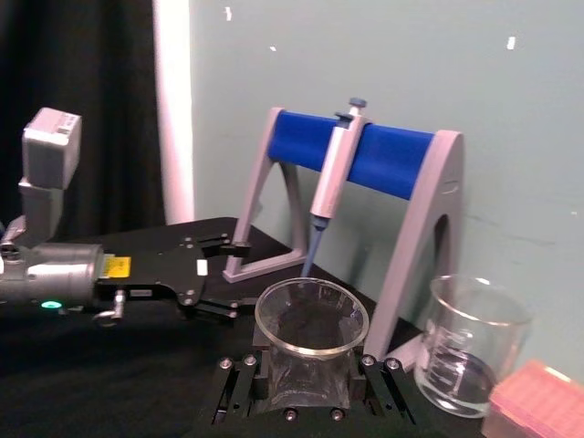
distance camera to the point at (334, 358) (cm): 14.4
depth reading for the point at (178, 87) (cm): 96.0
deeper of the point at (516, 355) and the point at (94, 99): point at (94, 99)
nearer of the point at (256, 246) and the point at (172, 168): point at (256, 246)
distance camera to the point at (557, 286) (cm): 35.7
